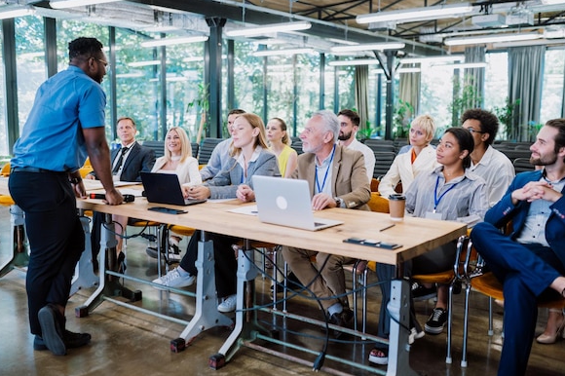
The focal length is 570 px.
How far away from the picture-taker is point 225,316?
10.9ft

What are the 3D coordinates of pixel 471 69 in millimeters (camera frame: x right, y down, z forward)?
(5511, -3444, 16635)

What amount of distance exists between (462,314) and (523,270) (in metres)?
1.30

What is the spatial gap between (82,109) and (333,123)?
1403 millimetres

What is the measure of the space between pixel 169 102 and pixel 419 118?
818cm

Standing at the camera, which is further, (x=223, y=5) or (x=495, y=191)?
(x=223, y=5)

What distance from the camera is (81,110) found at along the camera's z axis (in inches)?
115

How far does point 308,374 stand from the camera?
2.77m

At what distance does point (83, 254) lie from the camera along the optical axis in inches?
155

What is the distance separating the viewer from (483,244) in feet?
9.02

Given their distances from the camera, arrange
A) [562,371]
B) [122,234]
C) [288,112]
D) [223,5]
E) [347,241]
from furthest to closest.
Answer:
[288,112] > [223,5] > [122,234] > [562,371] > [347,241]

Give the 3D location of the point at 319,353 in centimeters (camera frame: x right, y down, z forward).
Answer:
(18, 82, 284)

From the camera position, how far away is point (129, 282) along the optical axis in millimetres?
4328

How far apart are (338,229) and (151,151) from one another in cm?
274

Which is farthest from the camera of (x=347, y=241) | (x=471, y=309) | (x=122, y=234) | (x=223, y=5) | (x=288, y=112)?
(x=288, y=112)

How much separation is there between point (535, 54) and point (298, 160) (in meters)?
13.9

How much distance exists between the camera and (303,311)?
12.0 ft

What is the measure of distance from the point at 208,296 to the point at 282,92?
11498 mm

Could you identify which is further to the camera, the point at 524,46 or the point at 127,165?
the point at 524,46

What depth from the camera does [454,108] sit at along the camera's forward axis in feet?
52.3

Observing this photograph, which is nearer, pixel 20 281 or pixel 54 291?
pixel 54 291

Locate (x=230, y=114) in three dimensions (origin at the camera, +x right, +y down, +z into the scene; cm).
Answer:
(-55, -78, 602)

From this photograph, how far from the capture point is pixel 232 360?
115 inches
